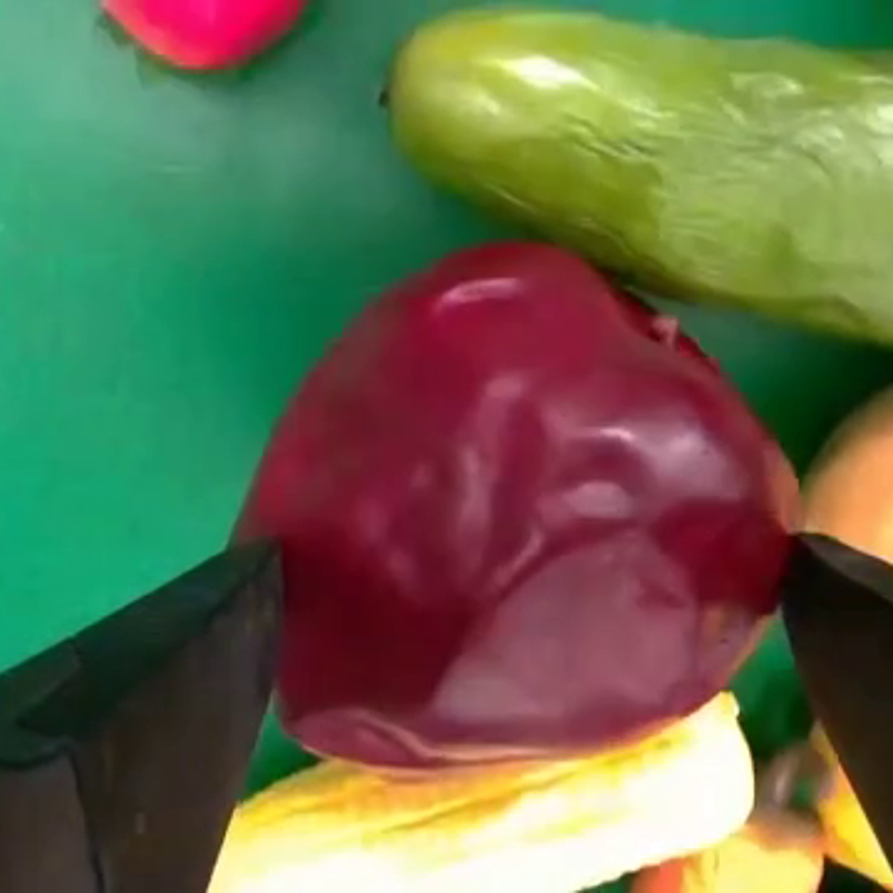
Suppose a sound pulse were emitted from the camera. Which would it hit sooner, the dark red fruit near (519, 546) or the yellow fruit near (482, 807)?
Options: the yellow fruit | the dark red fruit
the dark red fruit
Would a line sliding down from the top of the photo reach the yellow fruit near (482, 807) before the green cucumber near (829, 187)?
Options: no | yes
no
To keep the dark red fruit near (519, 546) from colliding with the green cucumber near (829, 187), which sideways direction in the image should it not be moved, left or right?
Options: left | right
right
Suppose this picture is shown in a mirrored, selfie-style preview. Does the green cucumber near (829, 187) appear on the left or right side of the dark red fruit near (519, 546)?
Options: left | right
left
